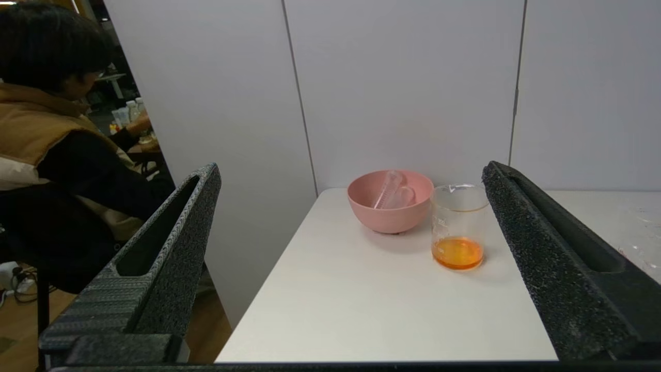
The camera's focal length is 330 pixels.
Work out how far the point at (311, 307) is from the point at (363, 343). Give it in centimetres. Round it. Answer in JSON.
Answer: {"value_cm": 10}
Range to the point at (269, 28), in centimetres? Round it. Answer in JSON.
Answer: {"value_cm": 63}
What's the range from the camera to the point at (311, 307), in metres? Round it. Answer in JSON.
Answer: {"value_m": 0.47}
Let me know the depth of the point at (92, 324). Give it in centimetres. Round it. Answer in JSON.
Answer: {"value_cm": 6}
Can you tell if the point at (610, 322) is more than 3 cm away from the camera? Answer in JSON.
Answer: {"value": true}
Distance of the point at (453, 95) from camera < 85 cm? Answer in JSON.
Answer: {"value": true}
